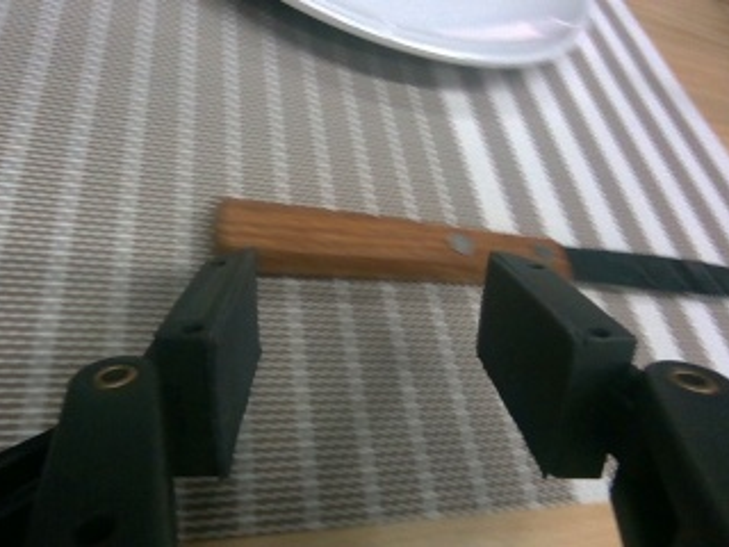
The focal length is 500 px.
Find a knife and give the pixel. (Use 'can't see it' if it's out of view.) (356, 242)
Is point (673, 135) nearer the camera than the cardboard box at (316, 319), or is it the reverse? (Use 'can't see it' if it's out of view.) can't see it
